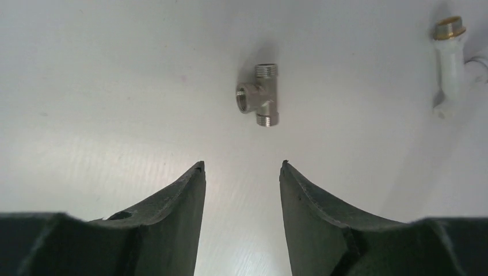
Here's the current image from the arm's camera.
1. Relative to my fingertips, how far to the side is the grey metal fitting at <256, 96> in centimeters?
Right: 1.1 cm
2. How far does the arm still need to advance before the fingertips are even with the grey metal fitting at <256, 96> in centimeters?
Roughly 7.6 cm
